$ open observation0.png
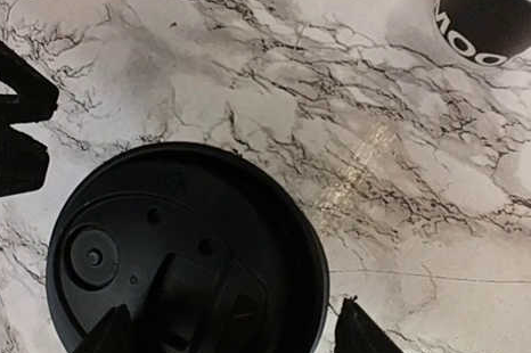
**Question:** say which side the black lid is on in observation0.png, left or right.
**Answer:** left

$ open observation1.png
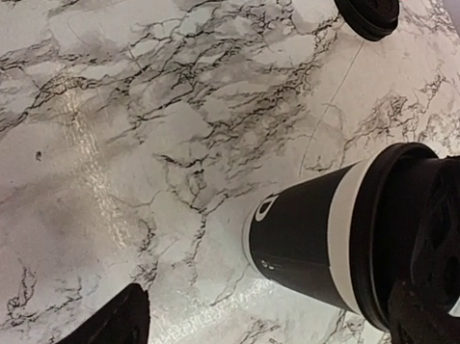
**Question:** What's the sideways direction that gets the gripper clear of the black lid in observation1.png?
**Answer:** left

